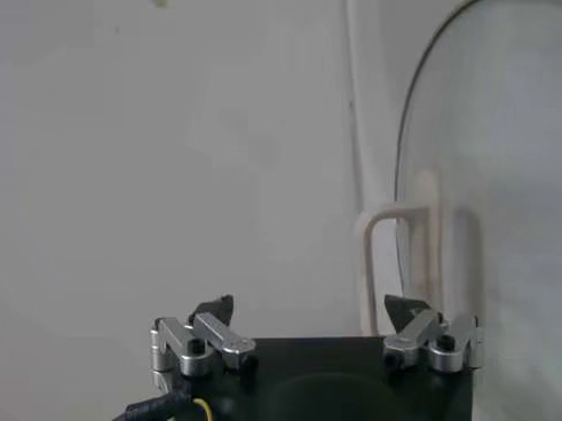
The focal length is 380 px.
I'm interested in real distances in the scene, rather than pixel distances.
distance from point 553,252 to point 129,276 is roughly 53.5cm
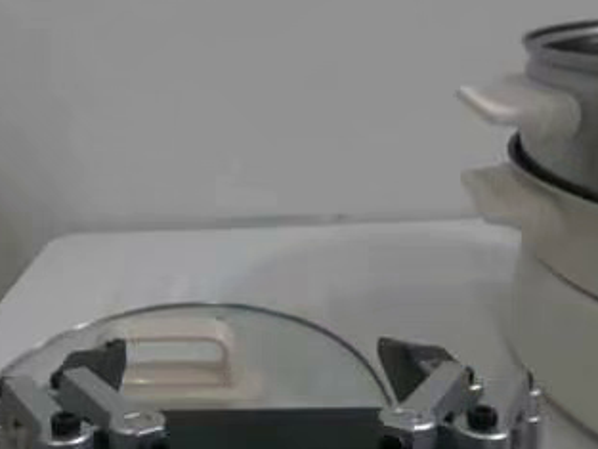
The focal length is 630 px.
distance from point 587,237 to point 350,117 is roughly 36.2cm
